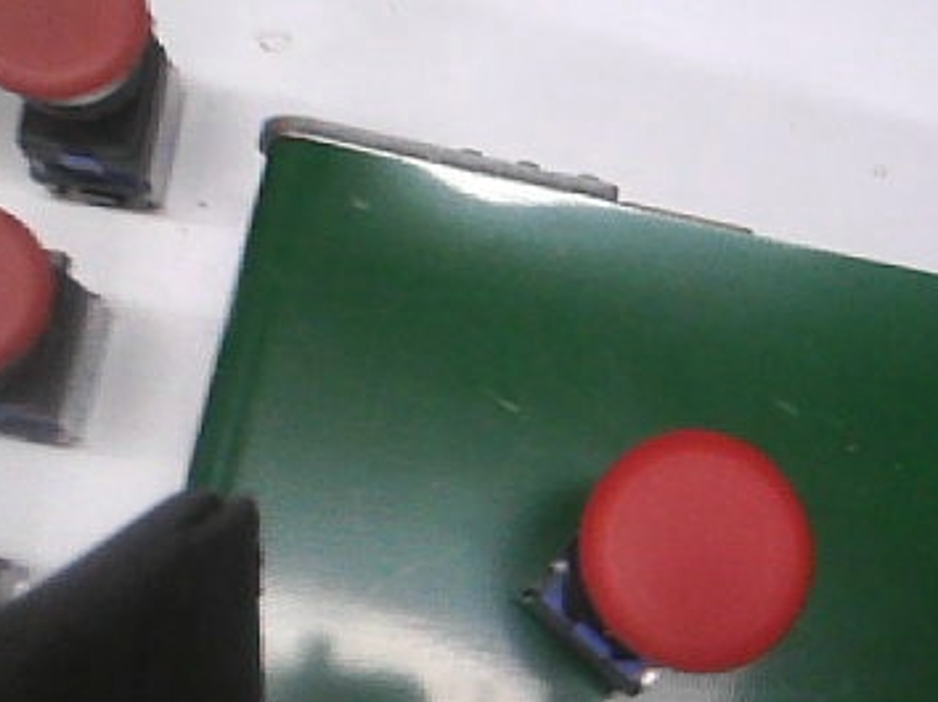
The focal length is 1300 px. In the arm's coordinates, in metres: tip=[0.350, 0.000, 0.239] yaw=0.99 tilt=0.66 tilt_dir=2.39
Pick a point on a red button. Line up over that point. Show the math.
Red button: at (695, 531)
Spot straight below the gripper: (527, 660)
Offset right in the picture ~ 0.020 m
Offset up in the picture ~ 0.020 m
Picture right, in the arm's axes = (cos(yaw), sin(yaw)) = (cos(0.99), sin(0.99)) = (0.549, 0.836)
Picture up, in the arm's axes = (-sin(yaw), cos(yaw)) = (-0.836, 0.549)
Move = offset right * picture right + offset up * picture up = 0.020 * (0.549, 0.836) + 0.020 * (-0.836, 0.549) = (-0.006, 0.028) m
Goal = tip + move = (0.350, 0.000) + (-0.006, 0.028) = (0.344, 0.028) m
Distance to move = sqrt((-0.006)**2 + 0.028**2) = 0.029 m
Lined up before the move (within 0.02 m)? 0.029 >= 0.02, so no
